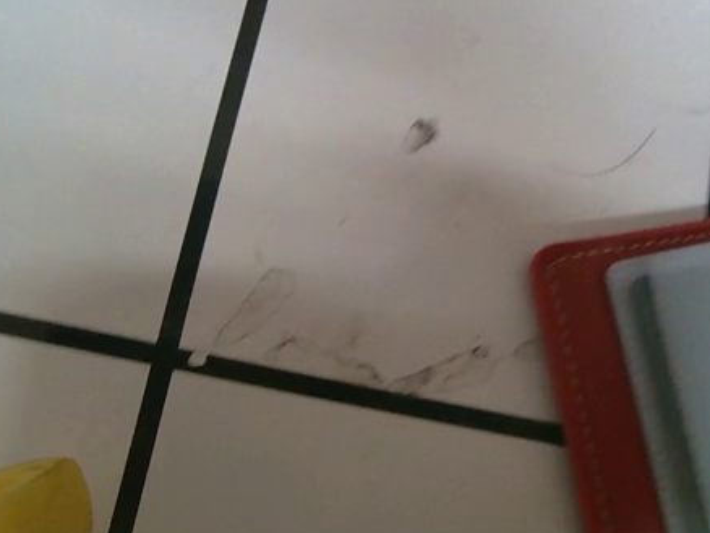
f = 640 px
Question: What is the distance between the camera and point x=415, y=193? Roughly is fine.
Answer: roughly 12 cm

Question: I need to know: is point x=295, y=284 over 30 cm from the camera?
Answer: no

Question: How far does the camera sit from point x=132, y=328? Roughly is fine.
Answer: roughly 12 cm

Question: Check whether the distance from the camera to point x=342, y=386 is below 8 cm.
Answer: no

Question: What distance is there between point x=235, y=379 and point x=132, y=328? Roughly is fine.
Answer: roughly 2 cm

Question: Say how far point x=295, y=284 is from point x=342, y=386. Roughly is fine.
Answer: roughly 2 cm

Question: Along the viewing direction, how far away is point x=373, y=493? Roughly is fine.
Answer: roughly 12 cm

Question: Please verify whether the lens is less than 6.4 cm from point x=227, y=332.
Answer: no

